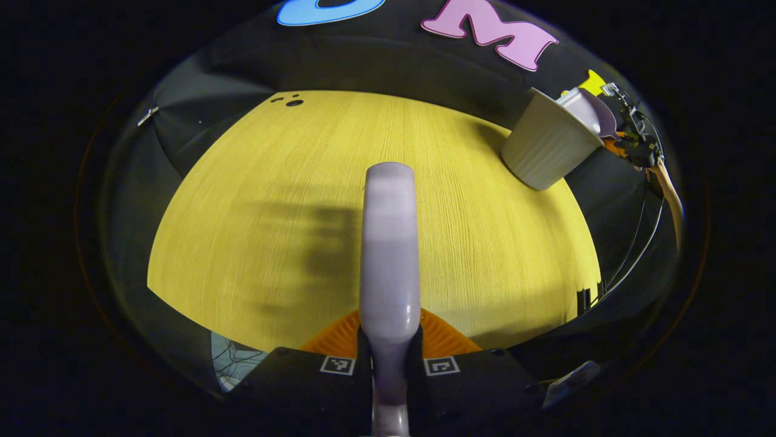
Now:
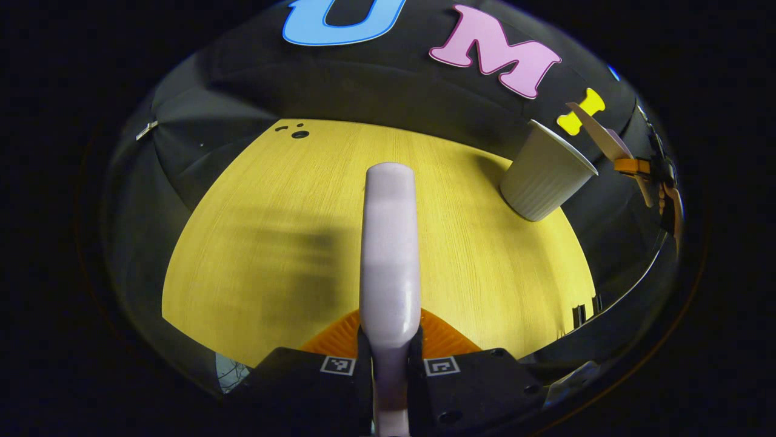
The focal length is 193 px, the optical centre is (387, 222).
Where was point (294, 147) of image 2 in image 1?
[289, 115]
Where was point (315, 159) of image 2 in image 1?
[306, 126]
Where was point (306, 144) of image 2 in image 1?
[301, 112]
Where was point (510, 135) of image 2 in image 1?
[510, 103]
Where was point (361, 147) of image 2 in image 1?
[356, 112]
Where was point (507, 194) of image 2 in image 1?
[509, 162]
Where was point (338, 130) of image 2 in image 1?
[333, 99]
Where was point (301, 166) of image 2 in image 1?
[292, 132]
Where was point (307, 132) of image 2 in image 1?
[301, 101]
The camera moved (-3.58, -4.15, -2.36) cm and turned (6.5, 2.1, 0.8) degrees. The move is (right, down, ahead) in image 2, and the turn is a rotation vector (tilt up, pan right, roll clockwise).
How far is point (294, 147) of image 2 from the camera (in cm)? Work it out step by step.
In image 1: (289, 115)
Lens distortion: too large to triangulate
Estimated depth ≈ 44.2 cm
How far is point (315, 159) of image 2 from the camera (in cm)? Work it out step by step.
In image 1: (306, 126)
Lens distortion: too large to triangulate
Estimated depth ≈ 41.8 cm
